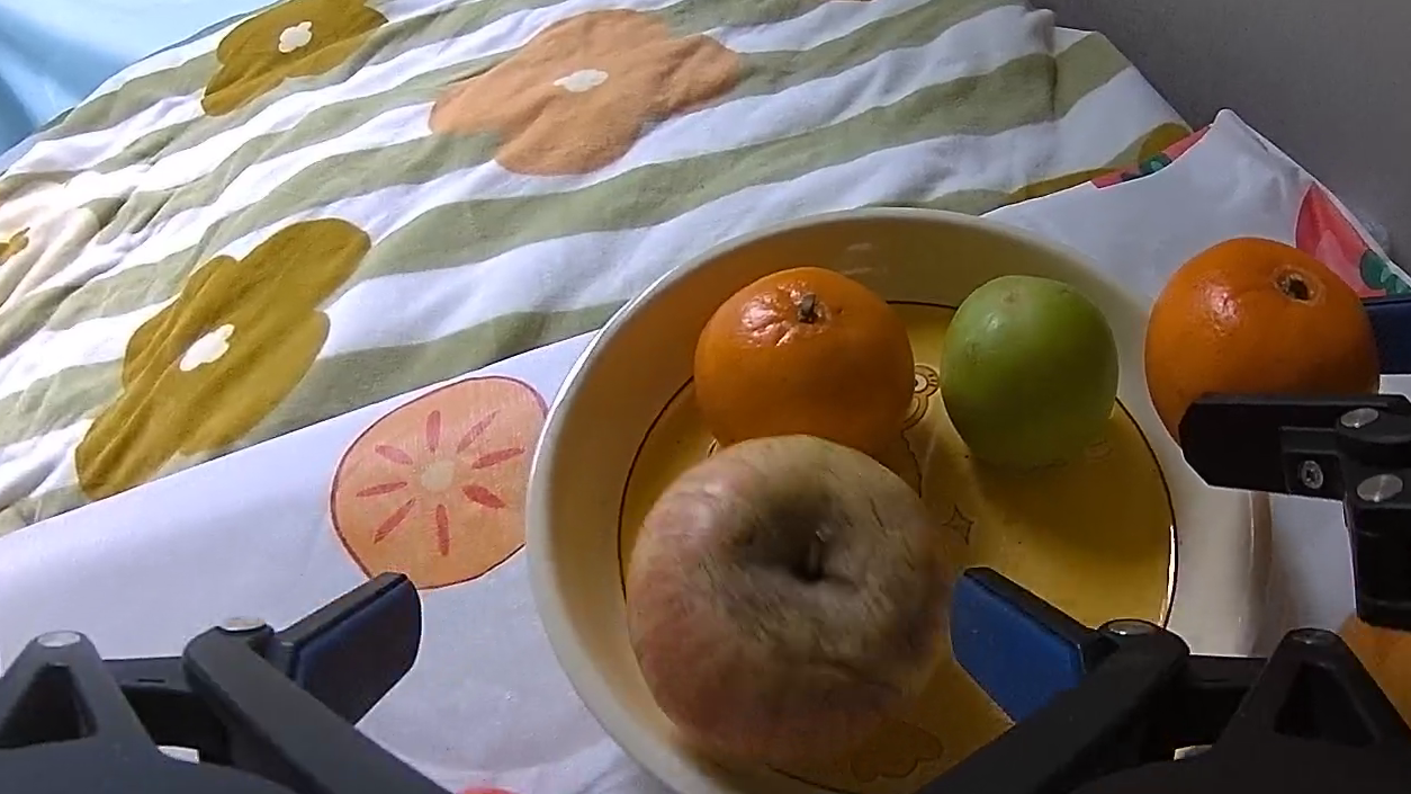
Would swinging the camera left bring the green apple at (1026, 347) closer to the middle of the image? no
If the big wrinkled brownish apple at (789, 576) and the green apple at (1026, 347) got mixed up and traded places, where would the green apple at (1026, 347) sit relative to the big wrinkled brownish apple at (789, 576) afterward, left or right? left
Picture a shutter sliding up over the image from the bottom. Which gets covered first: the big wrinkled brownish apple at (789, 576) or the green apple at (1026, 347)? the big wrinkled brownish apple
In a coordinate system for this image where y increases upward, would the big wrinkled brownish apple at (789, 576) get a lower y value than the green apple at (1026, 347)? yes
